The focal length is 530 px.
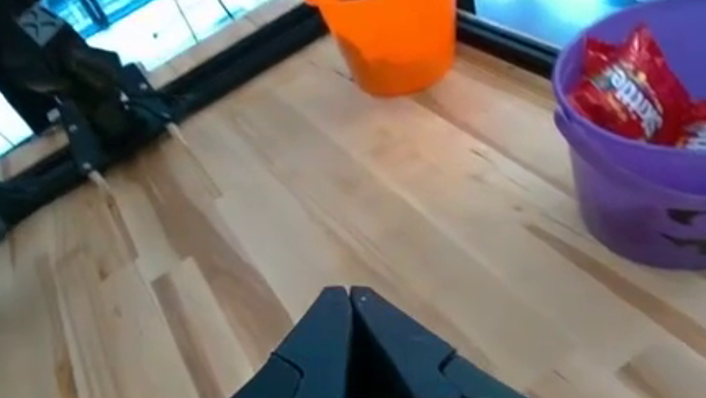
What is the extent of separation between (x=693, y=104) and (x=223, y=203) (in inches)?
15.08

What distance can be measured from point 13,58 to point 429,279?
460 mm

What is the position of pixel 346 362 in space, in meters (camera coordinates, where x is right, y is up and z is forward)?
(-0.001, -0.022, 0.072)

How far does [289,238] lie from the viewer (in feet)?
1.509

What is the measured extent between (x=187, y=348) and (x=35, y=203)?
1.073ft

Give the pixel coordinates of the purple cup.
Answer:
[687,136]

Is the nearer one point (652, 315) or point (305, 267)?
point (652, 315)

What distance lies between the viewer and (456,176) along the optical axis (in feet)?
1.512

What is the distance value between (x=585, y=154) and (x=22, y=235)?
1.882ft

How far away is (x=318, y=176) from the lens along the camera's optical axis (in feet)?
1.665

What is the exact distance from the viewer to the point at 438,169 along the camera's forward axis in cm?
47.1

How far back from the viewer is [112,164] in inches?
24.03

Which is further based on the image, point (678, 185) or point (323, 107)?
point (323, 107)

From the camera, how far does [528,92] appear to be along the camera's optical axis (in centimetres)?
50.9

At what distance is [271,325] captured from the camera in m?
0.401

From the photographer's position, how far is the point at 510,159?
1.502 feet

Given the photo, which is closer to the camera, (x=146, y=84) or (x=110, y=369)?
(x=110, y=369)

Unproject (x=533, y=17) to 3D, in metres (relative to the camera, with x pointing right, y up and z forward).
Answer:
(0.700, 0.712, 2.183)
